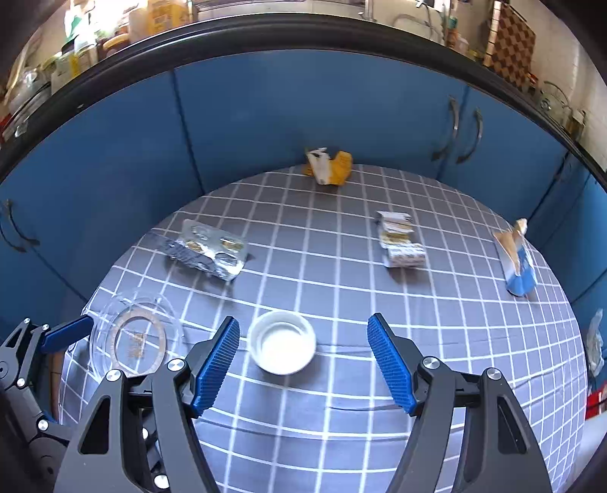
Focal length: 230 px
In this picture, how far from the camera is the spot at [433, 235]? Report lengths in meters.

0.19 m

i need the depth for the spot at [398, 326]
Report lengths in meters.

0.14 m

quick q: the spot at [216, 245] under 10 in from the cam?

Yes

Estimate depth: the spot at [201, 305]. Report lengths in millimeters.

148 mm

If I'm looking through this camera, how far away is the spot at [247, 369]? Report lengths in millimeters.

125 mm

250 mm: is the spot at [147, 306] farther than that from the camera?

No

